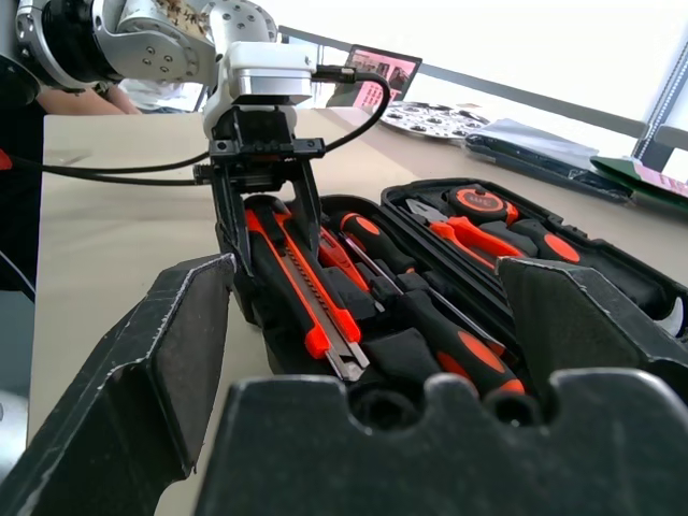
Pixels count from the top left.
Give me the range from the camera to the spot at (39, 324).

24.7 cm.

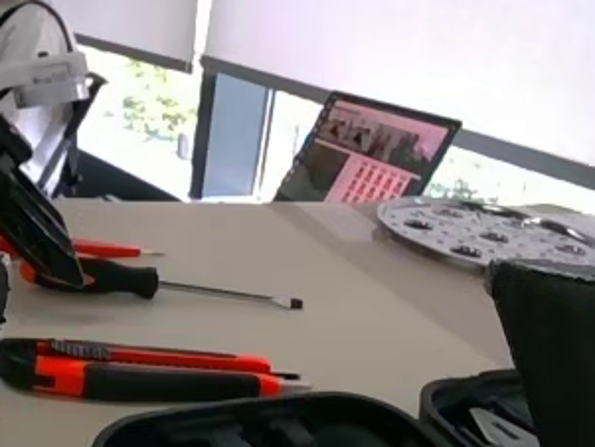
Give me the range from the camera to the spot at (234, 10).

157.4 cm.

